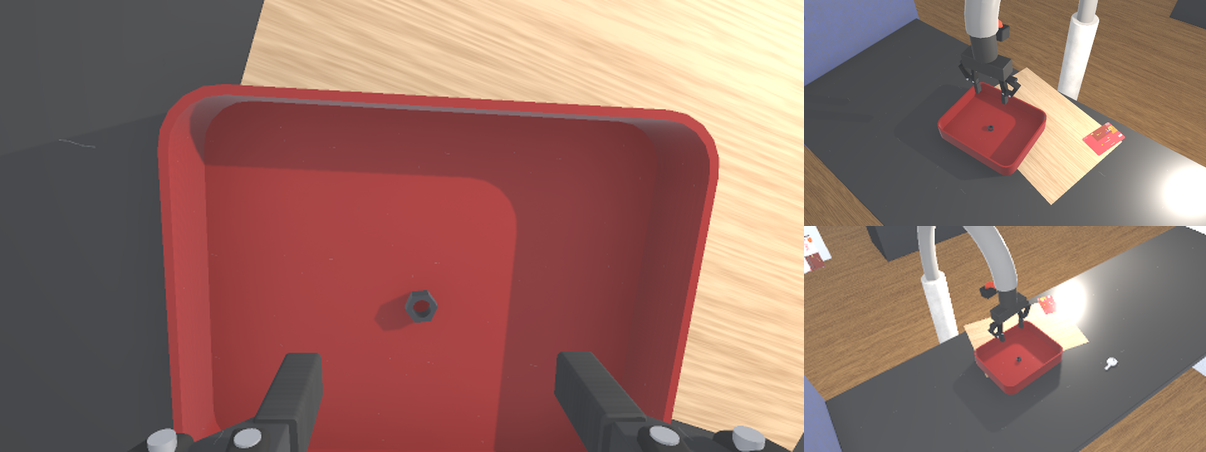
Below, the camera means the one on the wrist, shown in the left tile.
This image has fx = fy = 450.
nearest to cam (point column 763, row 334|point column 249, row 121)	Point column 249, row 121
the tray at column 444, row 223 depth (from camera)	205 millimeters
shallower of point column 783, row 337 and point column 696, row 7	Point column 696, row 7
